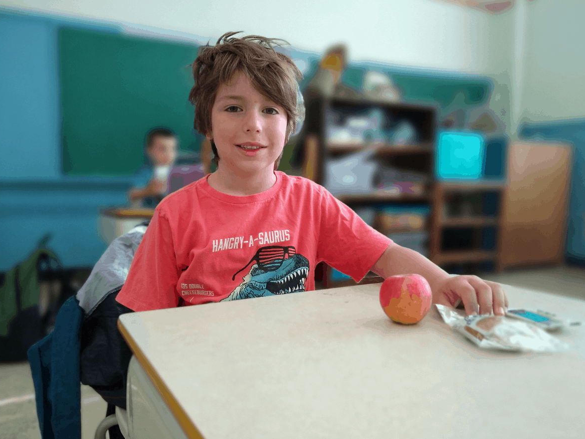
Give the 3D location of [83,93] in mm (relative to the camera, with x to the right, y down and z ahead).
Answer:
(-1389, -837, 2719)

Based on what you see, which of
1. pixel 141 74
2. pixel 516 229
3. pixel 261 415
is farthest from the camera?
pixel 516 229

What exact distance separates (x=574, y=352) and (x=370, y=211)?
9.00 ft

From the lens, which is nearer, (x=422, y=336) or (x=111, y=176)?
(x=422, y=336)

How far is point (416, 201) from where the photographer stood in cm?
345

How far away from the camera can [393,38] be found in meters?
3.85

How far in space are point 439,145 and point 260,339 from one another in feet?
11.0

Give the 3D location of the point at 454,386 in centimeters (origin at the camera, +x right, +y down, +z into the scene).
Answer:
(15, 15, 37)

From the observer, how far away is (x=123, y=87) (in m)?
2.82

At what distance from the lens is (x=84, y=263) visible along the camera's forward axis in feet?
9.41

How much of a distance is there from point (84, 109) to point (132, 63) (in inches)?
18.0

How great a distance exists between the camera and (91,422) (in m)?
1.46

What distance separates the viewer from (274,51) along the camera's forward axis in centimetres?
90

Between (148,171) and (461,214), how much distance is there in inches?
105

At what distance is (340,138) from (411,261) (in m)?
2.29

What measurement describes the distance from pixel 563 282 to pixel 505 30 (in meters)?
2.71

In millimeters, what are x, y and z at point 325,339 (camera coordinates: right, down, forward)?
(38, 139, 476)

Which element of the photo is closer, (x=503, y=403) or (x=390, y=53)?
(x=503, y=403)

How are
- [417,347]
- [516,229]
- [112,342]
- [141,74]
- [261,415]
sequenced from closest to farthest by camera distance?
[261,415] < [417,347] < [112,342] < [141,74] < [516,229]

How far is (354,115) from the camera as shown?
3159mm

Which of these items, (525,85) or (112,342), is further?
(525,85)

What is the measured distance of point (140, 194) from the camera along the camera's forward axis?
262 centimetres

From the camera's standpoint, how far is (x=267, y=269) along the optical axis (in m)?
0.82
